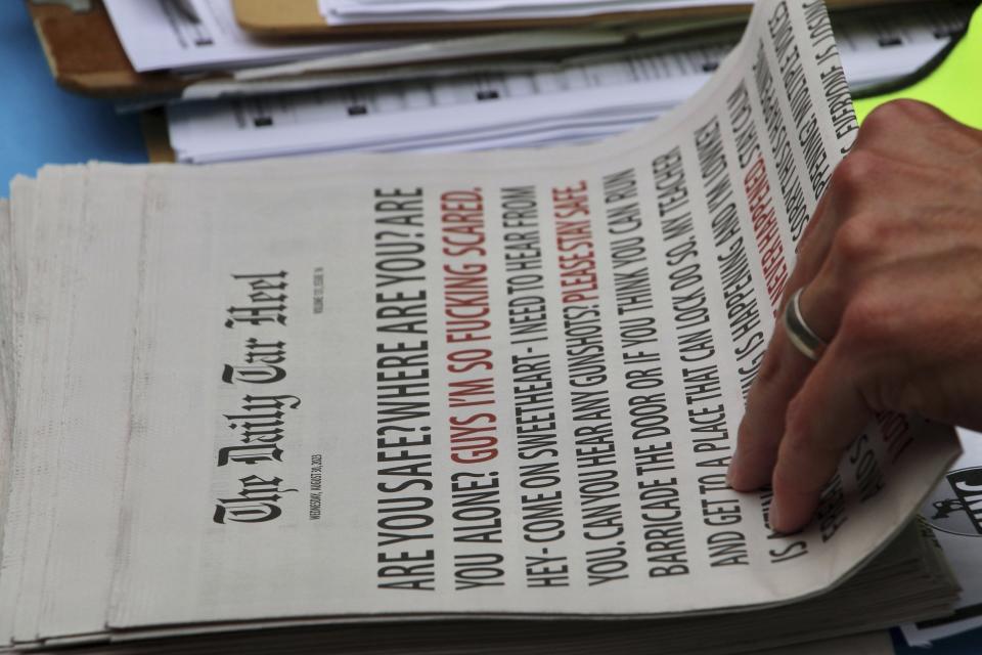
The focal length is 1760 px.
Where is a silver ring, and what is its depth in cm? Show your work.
Pixel: (802, 330)
Edge pixels: (791, 297), (815, 360)
Size in pixels = √((815 − 791)² + (360 − 297)²) = 67 px
Actual size ≈ 1.9 cm
Distance = focal length × actual size ÷ size in pixels = 1760 × 1.9 ÷ 67 = 49.9 cm
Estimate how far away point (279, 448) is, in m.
0.550
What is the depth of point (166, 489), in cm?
53.5
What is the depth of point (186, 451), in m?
0.547
